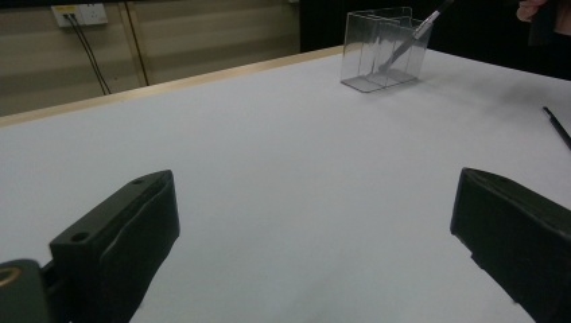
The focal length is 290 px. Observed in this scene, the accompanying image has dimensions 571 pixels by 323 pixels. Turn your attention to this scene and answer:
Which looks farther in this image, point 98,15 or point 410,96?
point 98,15

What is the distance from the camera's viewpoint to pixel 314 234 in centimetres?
21.3

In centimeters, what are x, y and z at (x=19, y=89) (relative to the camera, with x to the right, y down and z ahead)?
(-103.1, -27.9, 112.5)

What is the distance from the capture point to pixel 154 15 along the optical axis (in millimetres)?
1319

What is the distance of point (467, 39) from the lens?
0.929 m

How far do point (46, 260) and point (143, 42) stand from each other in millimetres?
1394

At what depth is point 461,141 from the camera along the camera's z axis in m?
0.322

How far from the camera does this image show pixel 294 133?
1.082 ft

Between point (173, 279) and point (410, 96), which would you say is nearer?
point (173, 279)

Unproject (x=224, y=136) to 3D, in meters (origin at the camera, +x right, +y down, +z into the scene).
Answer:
(-0.067, -0.027, 0.321)

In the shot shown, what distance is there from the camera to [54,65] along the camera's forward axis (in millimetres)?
1158

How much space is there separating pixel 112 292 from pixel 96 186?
229mm

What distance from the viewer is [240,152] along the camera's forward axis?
298mm

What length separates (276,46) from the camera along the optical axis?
1.815 m

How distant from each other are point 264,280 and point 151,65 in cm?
148.3

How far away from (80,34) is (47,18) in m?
0.105

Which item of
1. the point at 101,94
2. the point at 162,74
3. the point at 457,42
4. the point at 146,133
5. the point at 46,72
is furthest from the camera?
the point at 162,74

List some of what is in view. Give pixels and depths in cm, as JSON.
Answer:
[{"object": "brush", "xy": [410, 41], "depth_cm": 41.6}]
